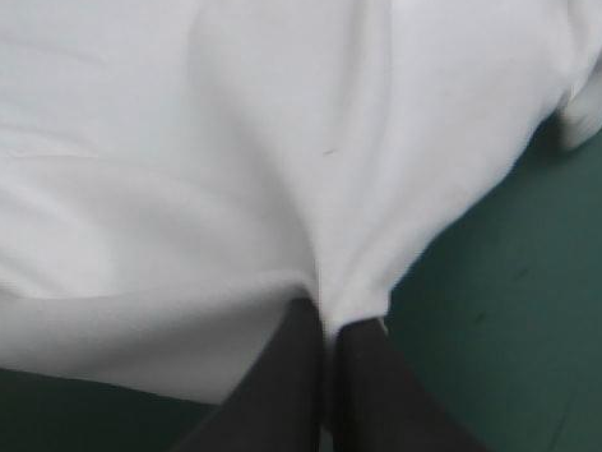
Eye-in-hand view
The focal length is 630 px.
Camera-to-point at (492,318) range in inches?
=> 13.4 inches.
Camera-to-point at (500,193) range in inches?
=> 13.7 inches.
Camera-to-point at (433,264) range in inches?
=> 13.8 inches.
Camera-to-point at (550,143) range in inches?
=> 13.7 inches.
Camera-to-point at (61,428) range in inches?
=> 14.2 inches.
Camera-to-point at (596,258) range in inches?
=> 13.2 inches.
